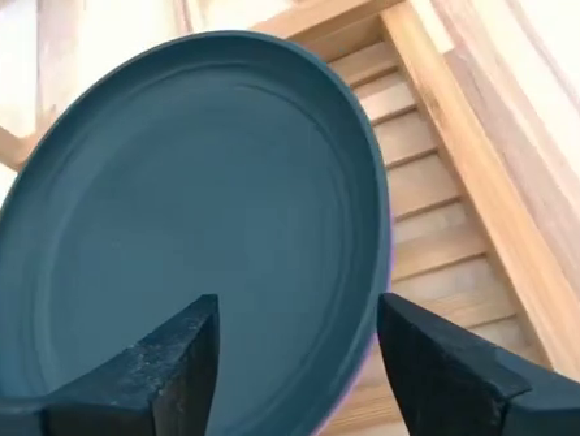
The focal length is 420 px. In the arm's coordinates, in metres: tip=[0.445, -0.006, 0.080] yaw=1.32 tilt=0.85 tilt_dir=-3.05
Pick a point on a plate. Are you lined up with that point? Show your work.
Plate: at (176, 223)
Going straight down, the gripper lands at: (334, 334)
Error right in the image ≈ -0.071 m
Error up in the image ≈ 0.056 m
Image right, in the arm's axes = (cos(yaw), sin(yaw)) = (cos(1.32), sin(1.32)) = (0.248, 0.969)
Image up, in the arm's axes = (-sin(yaw), cos(yaw)) = (-0.969, 0.248)
Move = error right * image right + error up * image up = -0.071 * (0.248, 0.969) + 0.056 * (-0.969, 0.248) = (-0.072, -0.055) m
Target = tip + move = (0.445, -0.006) + (-0.072, -0.055) = (0.373, -0.061) m
Length of the move = sqrt((-0.072)^2 + (-0.055)^2) = 0.091 m
Lined up (within 0.02 m)? 0.091 >= 0.02, so no
